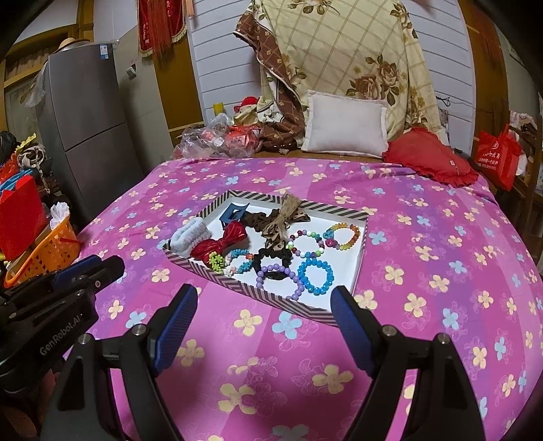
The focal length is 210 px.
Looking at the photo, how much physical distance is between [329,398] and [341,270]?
19.7 centimetres

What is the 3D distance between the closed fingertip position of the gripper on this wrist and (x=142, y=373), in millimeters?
90

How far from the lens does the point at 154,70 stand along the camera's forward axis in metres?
1.02

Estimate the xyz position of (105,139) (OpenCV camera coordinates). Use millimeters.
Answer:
(-1036, -616, 982)

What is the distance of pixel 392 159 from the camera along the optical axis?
67.3 cm

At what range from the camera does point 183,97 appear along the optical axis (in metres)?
1.14

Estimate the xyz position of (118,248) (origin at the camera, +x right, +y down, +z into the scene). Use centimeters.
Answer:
(-36.9, 4.2, 44.4)

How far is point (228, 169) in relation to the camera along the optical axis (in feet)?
2.43

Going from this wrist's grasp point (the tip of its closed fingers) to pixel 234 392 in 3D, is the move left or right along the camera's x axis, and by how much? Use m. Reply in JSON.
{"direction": "left", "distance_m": 0.033}

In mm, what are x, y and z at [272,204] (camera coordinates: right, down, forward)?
(23, -63, 465)

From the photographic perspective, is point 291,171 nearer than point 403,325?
No

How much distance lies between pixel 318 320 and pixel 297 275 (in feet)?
0.26

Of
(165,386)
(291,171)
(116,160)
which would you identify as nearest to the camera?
(165,386)

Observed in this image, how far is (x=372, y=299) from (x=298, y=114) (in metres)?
0.95

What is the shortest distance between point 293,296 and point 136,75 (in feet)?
6.38

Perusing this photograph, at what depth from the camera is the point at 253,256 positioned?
1.161ft

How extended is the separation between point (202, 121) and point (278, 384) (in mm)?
1457

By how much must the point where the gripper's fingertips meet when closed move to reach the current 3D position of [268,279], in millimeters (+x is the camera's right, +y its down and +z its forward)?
(10, 37, 190)

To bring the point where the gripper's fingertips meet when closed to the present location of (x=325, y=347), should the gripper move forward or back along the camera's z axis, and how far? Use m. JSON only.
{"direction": "forward", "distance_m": 0.091}

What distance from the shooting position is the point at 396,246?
330 mm

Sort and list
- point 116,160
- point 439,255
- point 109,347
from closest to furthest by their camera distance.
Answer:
point 109,347 < point 439,255 < point 116,160

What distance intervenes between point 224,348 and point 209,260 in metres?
0.16

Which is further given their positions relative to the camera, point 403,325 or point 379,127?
point 379,127

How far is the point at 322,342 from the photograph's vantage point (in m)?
0.23

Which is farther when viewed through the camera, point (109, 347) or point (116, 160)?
point (116, 160)

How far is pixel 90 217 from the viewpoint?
3.265 ft

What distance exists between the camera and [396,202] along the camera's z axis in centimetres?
44.1
